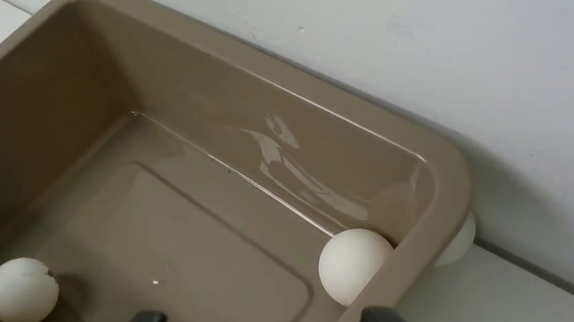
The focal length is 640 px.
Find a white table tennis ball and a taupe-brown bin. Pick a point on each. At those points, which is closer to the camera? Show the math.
White table tennis ball: pixel (22, 287), depth ≈ 35.7 cm
Taupe-brown bin: pixel (134, 155), depth ≈ 43.9 cm
Depths: 35.7 < 43.9
Closer to the camera: white table tennis ball
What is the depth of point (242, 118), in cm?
35.6
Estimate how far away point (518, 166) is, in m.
0.27
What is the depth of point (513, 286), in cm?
31.7
